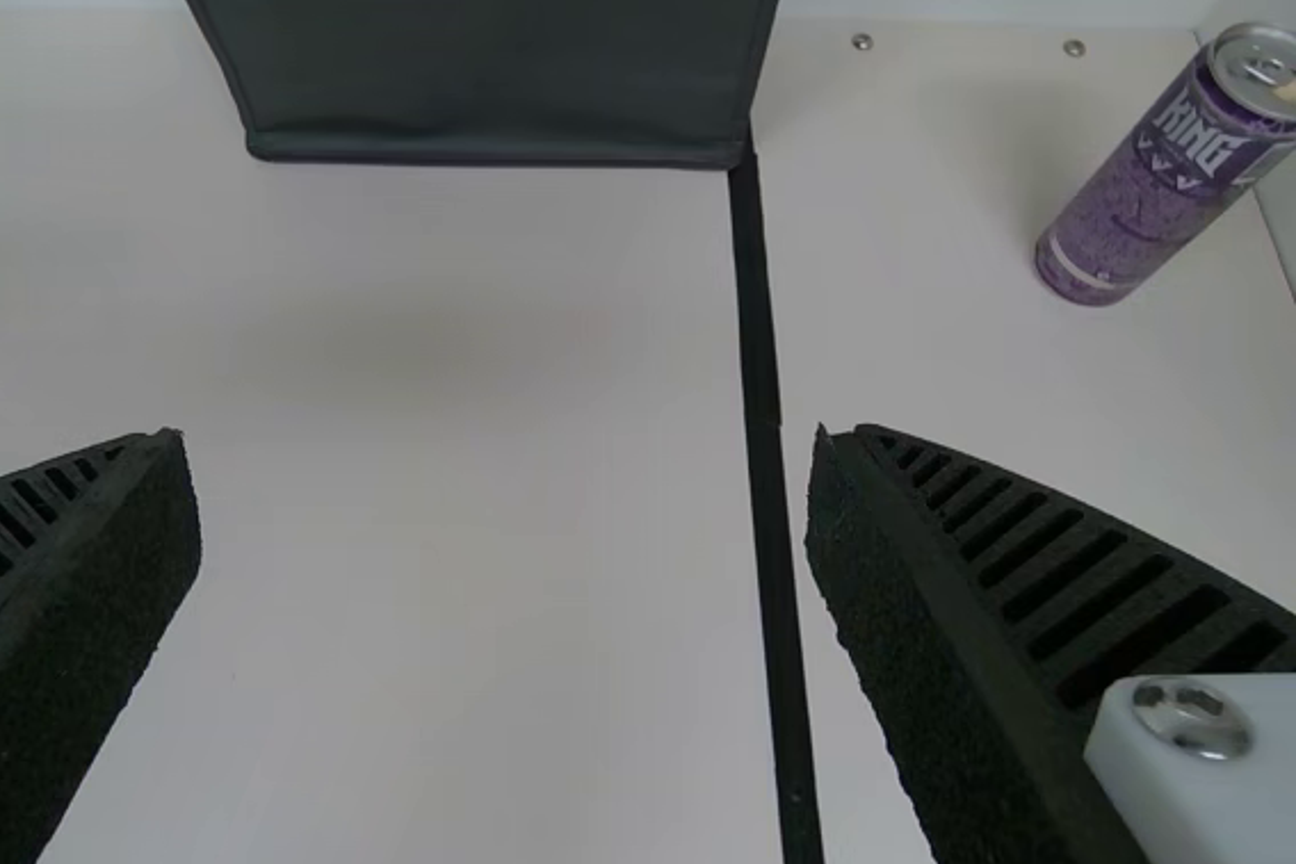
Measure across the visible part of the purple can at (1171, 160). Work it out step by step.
Physical span ≈ 5.4 cm
Opposite edges: (1135, 128), (1226, 208)
Span in the image = √((1226 − 1135)² + (208 − 128)²) = 121 px
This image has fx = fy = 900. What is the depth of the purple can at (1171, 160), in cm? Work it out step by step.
Depth = focal length × physical span / span in the image = 900 × 5.4 / 121 = 40.2 cm
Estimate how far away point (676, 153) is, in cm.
52.9
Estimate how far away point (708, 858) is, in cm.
38.4
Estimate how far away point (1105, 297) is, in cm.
48.9
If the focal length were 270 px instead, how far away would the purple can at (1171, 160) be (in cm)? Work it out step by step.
Depth = focal length × physical span / span in the image = 270 × 5.4 / 121 = 12.0 cm
